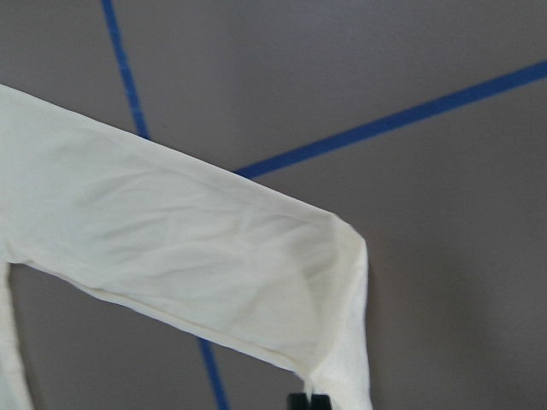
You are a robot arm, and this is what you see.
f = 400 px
Is point column 399, row 381 more in the foreground than point column 155, row 320? (Y/N)
Answer: Y
Tell me how far into the scene point column 260, row 81 sits, measured from the camera. No need to be exact. Don't use digits.
Answer: twenty-nine centimetres
More than 70 centimetres between the camera and point column 127, row 152? (Y/N)
Answer: N
Tell me if point column 299, row 108 is beyond 59 centimetres from the camera. (Y/N)
Answer: N
Calculate the distance from point column 79, row 167 to point column 127, row 152. No need to be exact. Don't use digits.
Answer: five centimetres
What's the depth to point column 79, row 167? No need to be exact. Don't use digits.
Answer: thirty-four centimetres
